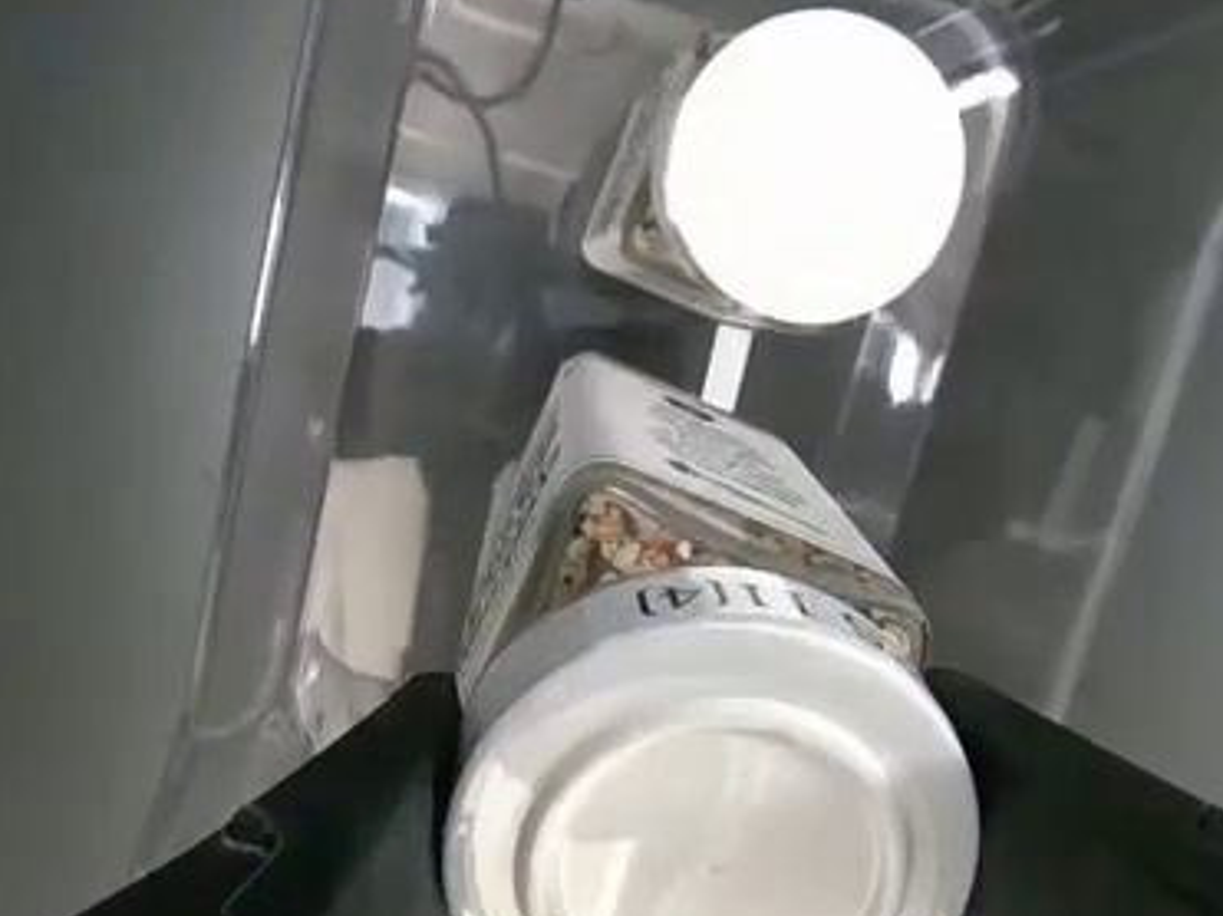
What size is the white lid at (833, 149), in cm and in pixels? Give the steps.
Physical span ≈ 4.4 cm
Edges: (707, 275), (924, 59)
Span in pixels = √((924 - 707)² + (275 - 59)²) = 306 px
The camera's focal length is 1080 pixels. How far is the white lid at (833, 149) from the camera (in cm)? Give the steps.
Distance from the camera = focal length × physical span / span in pixels = 1080 × 4.4 / 306 = 15.5 cm
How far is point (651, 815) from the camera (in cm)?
9.2
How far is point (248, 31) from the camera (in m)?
0.244
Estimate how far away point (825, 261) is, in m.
0.162
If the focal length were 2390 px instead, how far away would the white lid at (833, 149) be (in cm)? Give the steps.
Distance from the camera = focal length × physical span / span in pixels = 2390 × 4.4 / 306 = 34.4 cm
